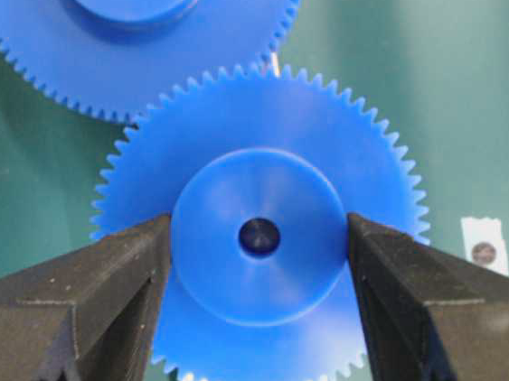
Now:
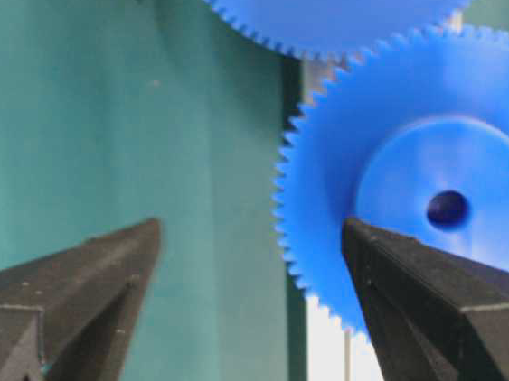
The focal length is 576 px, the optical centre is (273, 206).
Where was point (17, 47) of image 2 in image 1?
out of view
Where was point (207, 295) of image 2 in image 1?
hidden
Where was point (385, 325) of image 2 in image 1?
on the gripper
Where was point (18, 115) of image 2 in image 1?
out of view
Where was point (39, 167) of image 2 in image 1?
out of view
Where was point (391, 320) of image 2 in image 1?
on the gripper
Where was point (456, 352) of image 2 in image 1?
on the gripper
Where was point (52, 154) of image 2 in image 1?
out of view
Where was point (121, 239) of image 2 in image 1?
on the gripper
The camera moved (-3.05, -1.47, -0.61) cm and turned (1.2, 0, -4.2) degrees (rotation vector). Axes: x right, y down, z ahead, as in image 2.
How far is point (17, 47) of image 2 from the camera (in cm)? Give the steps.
Match in image 1: out of view, so can't triangulate
Depth by eye ≈ 23.1 cm
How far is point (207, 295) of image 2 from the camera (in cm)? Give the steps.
Match in image 1: hidden, so can't triangulate
Depth by eye ≈ 24.0 cm
